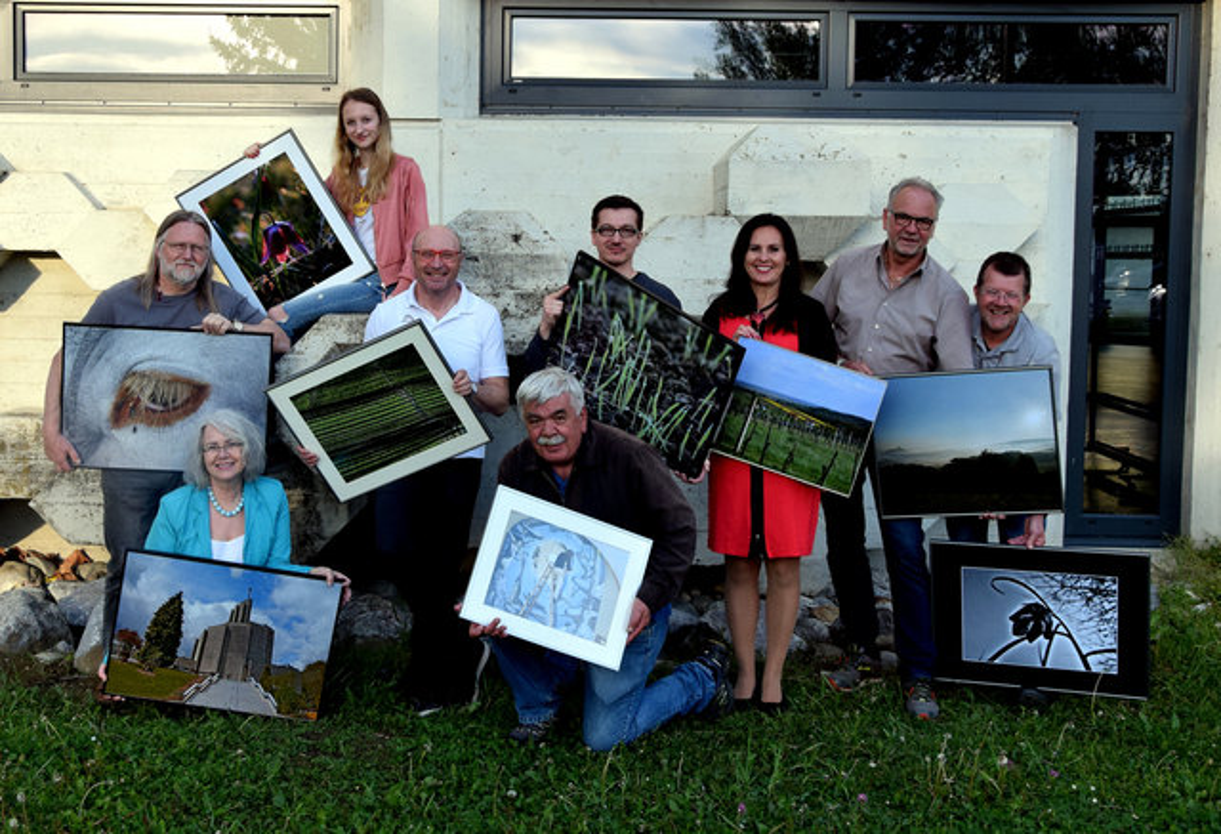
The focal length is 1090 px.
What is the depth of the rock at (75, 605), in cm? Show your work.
Edge pixels: (52, 585), (105, 584)
Actual size ≈ 26.0 cm
Size in the image = sqrt((105 - 52)^2 + (585 - 584)^2) = 53 px
Distance from the camera = focal length * actual size / size in the image = 1090 * 26.0 / 53 = 534.7 cm
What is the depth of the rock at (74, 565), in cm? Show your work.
Edge pixels: (54, 578), (92, 558)
Actual size ≈ 24.8 cm
Size in the image = sqrt((92 - 54)^2 + (578 - 558)^2) = 43 px
Distance from the camera = focal length * actual size / size in the image = 1090 * 24.8 / 43 = 628.7 cm
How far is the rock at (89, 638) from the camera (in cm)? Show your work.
Edge pixels: (100, 599), (84, 674)
Actual size ≈ 32.1 cm
Size in the image = sqrt((100 - 84)^2 + (674 - 599)^2) = 77 px
Distance from the camera = focal length * actual size / size in the image = 1090 * 32.1 / 77 = 454.4 cm
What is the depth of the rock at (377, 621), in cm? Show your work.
Edge pixels: (336, 626), (410, 623)
Actual size ≈ 34.8 cm
Size in the image = sqrt((410 - 336)^2 + (626 - 623)^2) = 74 px
Distance from the camera = focal length * actual size / size in the image = 1090 * 34.8 / 74 = 512.6 cm
